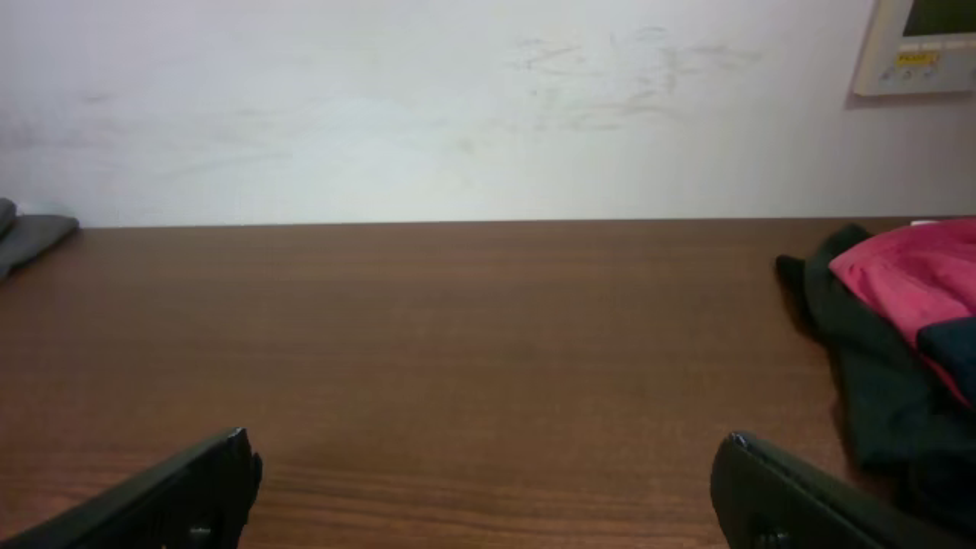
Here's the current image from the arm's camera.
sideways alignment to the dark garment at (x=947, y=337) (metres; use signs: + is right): 0.300
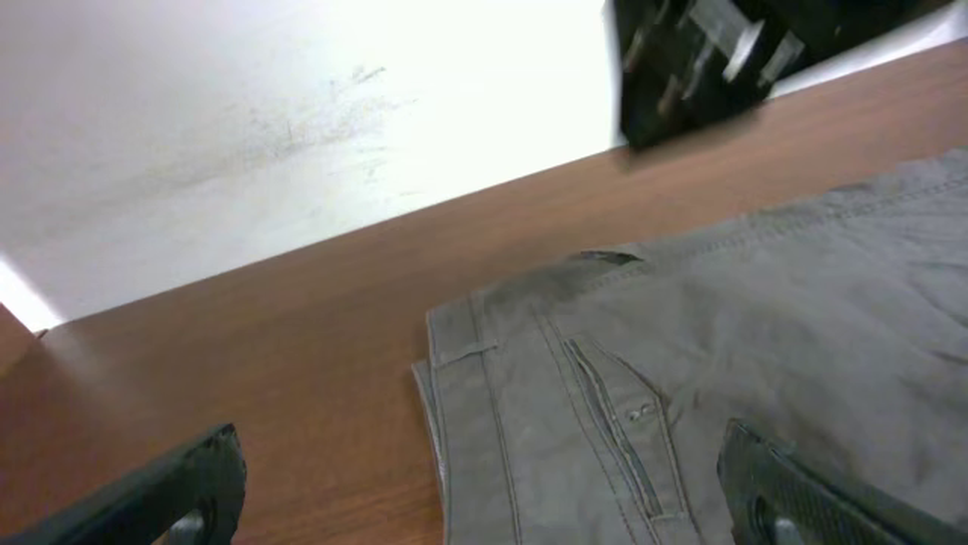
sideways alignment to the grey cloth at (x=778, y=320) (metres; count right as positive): 0.193
